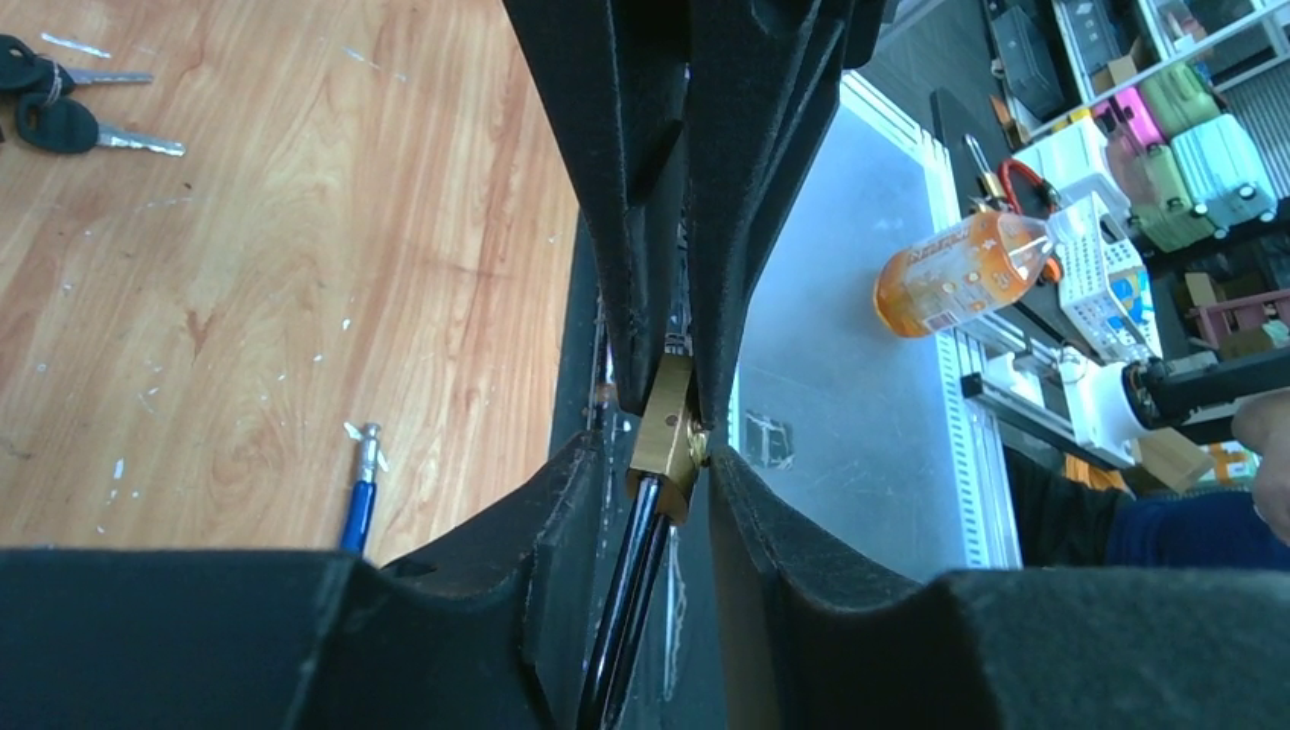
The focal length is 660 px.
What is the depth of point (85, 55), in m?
0.33
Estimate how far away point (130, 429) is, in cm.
29.7
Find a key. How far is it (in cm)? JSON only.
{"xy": [60, 128], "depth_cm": 30.9}
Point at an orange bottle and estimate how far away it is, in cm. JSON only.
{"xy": [960, 274], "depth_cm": 65.3}
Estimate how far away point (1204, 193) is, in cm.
319.7
